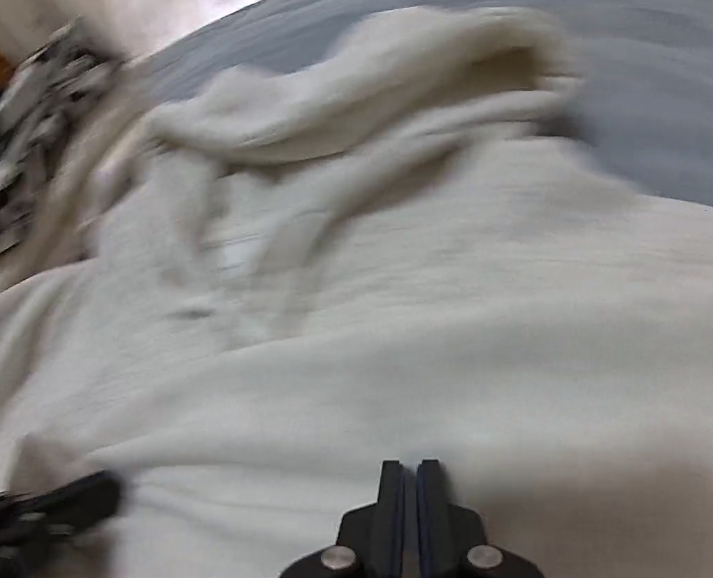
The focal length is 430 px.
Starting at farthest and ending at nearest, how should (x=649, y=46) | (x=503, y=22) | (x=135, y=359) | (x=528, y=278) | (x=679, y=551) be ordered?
(x=649, y=46), (x=135, y=359), (x=503, y=22), (x=528, y=278), (x=679, y=551)

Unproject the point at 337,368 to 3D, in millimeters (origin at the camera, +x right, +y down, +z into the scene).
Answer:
(-7, 27, 145)

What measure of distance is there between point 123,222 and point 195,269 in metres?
0.086

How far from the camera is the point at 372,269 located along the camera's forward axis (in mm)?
166

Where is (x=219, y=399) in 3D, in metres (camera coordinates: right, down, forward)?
(-0.054, 0.041, 0.157)

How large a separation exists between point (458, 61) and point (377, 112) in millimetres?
49

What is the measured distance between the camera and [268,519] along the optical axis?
0.121 m

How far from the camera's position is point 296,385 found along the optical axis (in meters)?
0.147

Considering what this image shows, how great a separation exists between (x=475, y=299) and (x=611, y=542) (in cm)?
8.8

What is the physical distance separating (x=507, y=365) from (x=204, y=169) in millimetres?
220

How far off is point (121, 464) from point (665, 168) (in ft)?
0.931

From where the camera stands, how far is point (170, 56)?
0.810m

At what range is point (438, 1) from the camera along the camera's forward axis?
1.265ft

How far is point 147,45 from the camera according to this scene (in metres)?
1.071

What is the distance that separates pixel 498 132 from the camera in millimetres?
168

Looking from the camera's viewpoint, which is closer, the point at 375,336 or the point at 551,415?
the point at 551,415

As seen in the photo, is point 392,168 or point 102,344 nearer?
point 392,168

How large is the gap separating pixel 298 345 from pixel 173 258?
4.04 inches

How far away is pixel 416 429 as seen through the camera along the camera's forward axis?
0.121m

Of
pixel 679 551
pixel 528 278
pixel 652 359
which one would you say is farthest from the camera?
pixel 528 278

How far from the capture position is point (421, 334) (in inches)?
5.50

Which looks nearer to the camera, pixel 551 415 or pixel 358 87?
pixel 551 415

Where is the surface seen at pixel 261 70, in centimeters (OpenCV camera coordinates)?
(-10.5, -23.4, 40.7)
